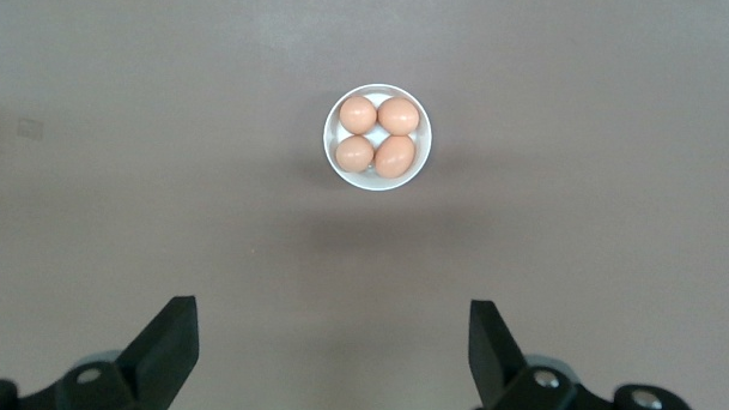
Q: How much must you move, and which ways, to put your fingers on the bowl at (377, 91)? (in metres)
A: 0.025 m to the right, 0.073 m up and 0.380 m forward
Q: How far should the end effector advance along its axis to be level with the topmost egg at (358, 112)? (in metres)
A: 0.349 m
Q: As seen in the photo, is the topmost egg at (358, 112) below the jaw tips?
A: no
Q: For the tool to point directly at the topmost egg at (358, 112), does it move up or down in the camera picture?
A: up
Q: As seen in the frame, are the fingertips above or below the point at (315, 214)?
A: below
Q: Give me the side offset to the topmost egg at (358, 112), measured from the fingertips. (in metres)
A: 0.004 m to the right
